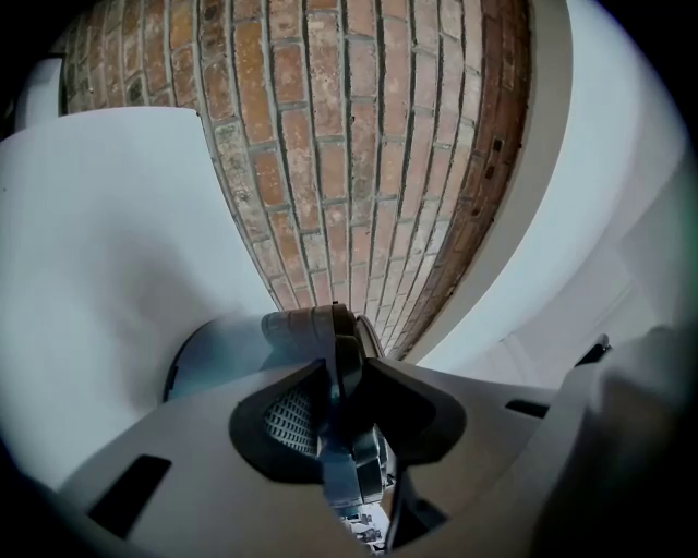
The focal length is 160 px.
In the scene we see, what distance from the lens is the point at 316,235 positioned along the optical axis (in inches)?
14.34

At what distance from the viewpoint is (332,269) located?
443 mm

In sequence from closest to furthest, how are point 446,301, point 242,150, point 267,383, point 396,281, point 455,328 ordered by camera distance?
1. point 267,383
2. point 242,150
3. point 396,281
4. point 455,328
5. point 446,301

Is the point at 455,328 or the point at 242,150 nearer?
the point at 242,150

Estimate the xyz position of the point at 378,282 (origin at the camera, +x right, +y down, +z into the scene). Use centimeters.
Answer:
(11.3, 1.0, 51.6)

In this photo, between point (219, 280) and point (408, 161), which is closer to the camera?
point (219, 280)

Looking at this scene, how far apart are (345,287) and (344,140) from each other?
376 millimetres

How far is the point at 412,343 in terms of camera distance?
1.018m

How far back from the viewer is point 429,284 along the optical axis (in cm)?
57.6

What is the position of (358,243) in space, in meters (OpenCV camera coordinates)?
(0.037, -0.089, 0.398)

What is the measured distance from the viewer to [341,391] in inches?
3.50

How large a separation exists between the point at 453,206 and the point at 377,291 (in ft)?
1.115

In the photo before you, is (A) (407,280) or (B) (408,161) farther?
(A) (407,280)

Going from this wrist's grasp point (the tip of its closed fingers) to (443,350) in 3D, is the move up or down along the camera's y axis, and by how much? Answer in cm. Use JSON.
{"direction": "down", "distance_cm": 34.4}

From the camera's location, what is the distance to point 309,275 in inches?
17.43

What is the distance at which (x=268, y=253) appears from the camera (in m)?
0.372

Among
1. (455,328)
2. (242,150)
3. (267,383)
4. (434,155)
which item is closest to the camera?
(267,383)

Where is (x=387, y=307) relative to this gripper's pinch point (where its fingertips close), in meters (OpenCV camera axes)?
(0.167, 0.059, 0.523)

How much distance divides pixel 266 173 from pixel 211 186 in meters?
0.101

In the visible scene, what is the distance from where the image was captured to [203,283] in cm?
18.2

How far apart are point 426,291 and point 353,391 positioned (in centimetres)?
60.9

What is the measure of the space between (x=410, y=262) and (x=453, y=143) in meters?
0.326

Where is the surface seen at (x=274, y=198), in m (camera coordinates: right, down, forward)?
(-0.133, -0.157, 0.288)

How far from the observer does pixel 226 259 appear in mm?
255

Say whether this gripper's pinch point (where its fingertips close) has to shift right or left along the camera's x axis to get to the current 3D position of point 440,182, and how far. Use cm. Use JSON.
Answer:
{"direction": "right", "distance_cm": 21.1}

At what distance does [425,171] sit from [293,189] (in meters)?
0.274

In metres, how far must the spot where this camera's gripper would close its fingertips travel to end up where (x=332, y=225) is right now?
0.299
